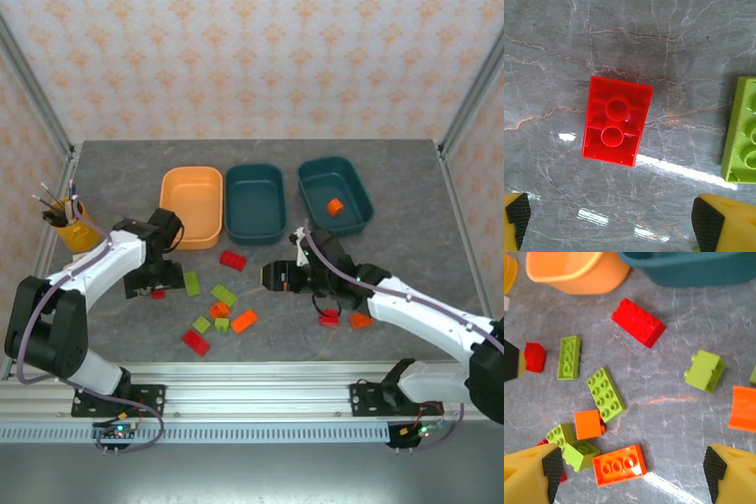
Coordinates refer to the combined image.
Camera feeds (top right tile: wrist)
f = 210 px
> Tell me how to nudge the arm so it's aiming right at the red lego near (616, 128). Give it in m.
right: 0.003m and up: 0.018m
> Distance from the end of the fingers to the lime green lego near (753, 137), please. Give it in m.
0.092m
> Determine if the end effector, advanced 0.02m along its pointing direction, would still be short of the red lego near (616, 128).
yes
